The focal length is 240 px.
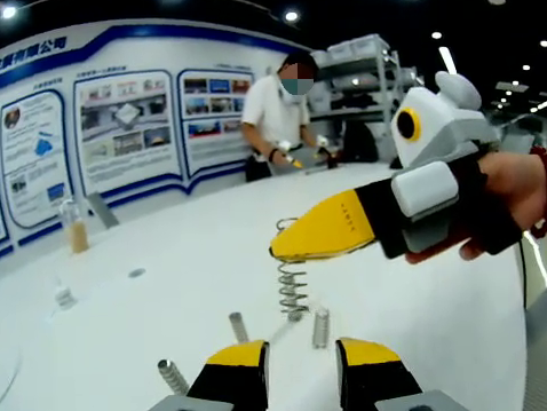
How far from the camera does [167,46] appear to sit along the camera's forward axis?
73.17 inches

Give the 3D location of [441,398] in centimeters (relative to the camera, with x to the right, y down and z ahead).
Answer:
(5.0, 5.8, 4.2)

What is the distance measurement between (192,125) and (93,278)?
6.829 feet

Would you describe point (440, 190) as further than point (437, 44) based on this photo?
No

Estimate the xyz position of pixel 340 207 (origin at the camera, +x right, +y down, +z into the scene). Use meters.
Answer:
(0.031, 0.001, 0.110)

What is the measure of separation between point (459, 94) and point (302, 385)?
26.9 cm

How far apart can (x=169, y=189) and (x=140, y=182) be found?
1.018 feet

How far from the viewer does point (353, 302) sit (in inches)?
10.67

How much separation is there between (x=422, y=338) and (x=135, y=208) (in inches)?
88.63

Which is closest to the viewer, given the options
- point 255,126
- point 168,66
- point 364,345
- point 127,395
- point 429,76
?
point 364,345

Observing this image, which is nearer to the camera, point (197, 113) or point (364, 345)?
point (364, 345)

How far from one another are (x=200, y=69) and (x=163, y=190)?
1.292m

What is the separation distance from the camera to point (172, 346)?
0.231 m

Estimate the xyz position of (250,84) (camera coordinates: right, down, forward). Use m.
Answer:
(-0.301, -1.436, 2.617)

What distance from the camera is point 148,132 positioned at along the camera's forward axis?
75.88 inches

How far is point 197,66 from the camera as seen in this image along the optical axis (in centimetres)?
213.3

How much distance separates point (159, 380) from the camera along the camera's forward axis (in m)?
0.180

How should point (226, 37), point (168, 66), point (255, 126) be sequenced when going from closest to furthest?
1. point (255, 126)
2. point (168, 66)
3. point (226, 37)

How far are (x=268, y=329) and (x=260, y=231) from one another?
331mm

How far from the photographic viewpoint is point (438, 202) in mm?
95

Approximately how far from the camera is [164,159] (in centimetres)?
208.0

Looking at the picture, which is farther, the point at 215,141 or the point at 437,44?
the point at 437,44

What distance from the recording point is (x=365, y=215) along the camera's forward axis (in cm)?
10.7
